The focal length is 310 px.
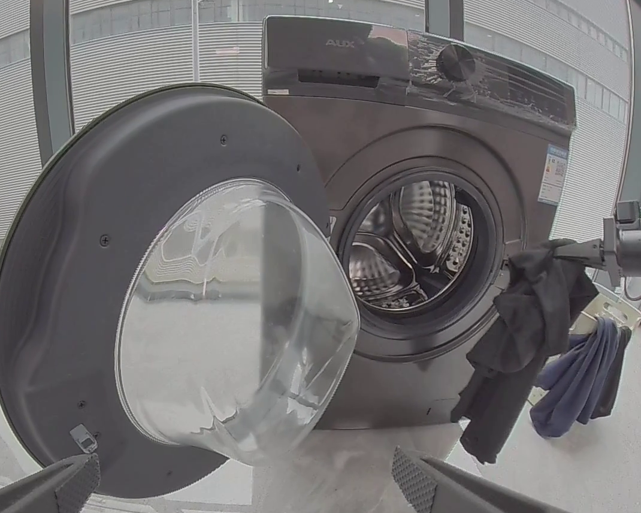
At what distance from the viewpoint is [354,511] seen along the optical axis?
52.9 centimetres

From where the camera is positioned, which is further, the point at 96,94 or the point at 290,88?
the point at 96,94

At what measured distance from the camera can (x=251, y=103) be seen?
26.9 centimetres

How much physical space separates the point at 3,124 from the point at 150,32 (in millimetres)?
736

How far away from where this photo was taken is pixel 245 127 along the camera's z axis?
26.6 cm

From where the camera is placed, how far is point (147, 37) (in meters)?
0.956

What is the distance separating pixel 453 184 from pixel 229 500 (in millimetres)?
760

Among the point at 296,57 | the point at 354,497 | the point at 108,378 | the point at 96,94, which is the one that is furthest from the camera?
the point at 96,94

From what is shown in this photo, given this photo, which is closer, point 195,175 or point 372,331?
point 195,175

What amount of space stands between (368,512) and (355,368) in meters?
0.315

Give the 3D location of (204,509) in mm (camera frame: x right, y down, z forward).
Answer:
(-207, 509, 468)

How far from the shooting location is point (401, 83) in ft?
1.513

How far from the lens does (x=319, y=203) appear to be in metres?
0.435

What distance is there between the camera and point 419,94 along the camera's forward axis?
0.473 meters

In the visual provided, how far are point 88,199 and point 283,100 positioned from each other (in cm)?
36.7

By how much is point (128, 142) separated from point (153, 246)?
0.075 m

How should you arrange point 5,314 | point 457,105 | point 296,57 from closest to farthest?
1. point 5,314
2. point 296,57
3. point 457,105

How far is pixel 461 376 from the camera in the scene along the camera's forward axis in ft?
2.337

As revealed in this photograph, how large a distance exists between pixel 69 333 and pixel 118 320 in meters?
0.038

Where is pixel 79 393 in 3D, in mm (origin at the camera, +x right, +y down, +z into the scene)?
(-165, 94, 160)

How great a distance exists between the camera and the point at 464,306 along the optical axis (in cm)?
64.0

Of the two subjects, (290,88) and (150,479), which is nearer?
(150,479)

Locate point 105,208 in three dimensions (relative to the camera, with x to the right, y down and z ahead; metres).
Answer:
(-0.130, -0.034, 0.162)
